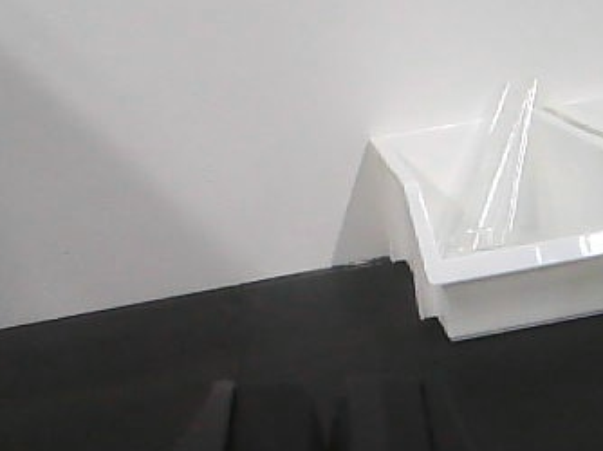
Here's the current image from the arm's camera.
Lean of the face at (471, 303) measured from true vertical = 9 degrees
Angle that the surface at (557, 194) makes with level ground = 81 degrees
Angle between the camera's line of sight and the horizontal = 17 degrees
